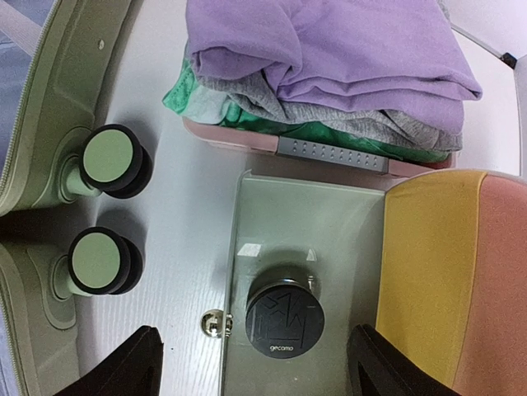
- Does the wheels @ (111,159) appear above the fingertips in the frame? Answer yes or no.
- Yes.
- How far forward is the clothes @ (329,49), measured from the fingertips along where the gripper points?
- Around 11.6 centimetres to go.
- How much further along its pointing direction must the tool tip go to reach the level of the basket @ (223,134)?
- Approximately 11.7 centimetres.
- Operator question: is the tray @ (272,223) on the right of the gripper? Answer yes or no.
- Yes
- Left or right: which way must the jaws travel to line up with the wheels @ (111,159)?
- The wheels @ (111,159)? left.
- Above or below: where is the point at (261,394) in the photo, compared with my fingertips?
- The point at (261,394) appears below the fingertips in the photo.
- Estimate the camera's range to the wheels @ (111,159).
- It's about 20.3 centimetres away.
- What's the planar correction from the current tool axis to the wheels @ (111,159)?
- You'd move 11.4 centimetres left and 2.5 centimetres up.
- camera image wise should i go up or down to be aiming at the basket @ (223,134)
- Up, in the image.
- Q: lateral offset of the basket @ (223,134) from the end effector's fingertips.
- 2.0 centimetres left, approximately.
